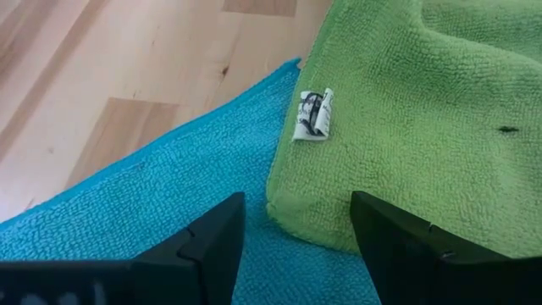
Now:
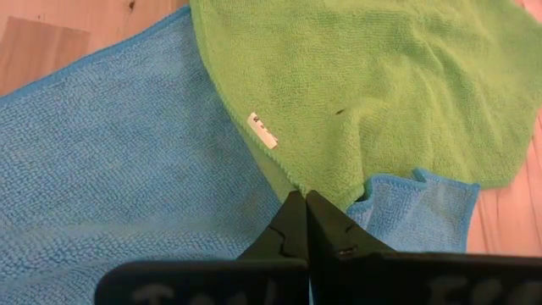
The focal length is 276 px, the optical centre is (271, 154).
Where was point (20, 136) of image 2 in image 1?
[87, 230]
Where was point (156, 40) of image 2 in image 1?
[249, 106]
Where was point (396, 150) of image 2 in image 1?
out of view
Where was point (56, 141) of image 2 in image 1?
[121, 236]
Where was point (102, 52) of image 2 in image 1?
[189, 124]
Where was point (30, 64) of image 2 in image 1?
[116, 144]
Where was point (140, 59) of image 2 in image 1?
[229, 130]
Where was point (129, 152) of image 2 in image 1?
hidden
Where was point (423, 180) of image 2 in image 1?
out of view
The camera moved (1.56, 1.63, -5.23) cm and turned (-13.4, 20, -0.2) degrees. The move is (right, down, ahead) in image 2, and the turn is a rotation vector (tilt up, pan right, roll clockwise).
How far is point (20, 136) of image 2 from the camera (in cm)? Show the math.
Same point in image 1: (87, 230)
Lens distortion: small
Corrected for the turn = (87, 230) rotated by (13.4, -20, 0.2) degrees = (-89, 178)
Shift in x = -89 - 20 = -109 px
Pixels from centre = -89 - 271 = -360 px
Depth = (focal length * move right - pixels from centre * move ahead) / shift = (276 * 1.56 - (-360) * (-5.23)) / (-109) = (430.56 - 1882.8) / (-109) = -1452.24 / (-109) = 13.3 cm
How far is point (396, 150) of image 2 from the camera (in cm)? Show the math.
Same point in image 1: out of view, so can't triangulate
Depth by eye ~ 20.4 cm
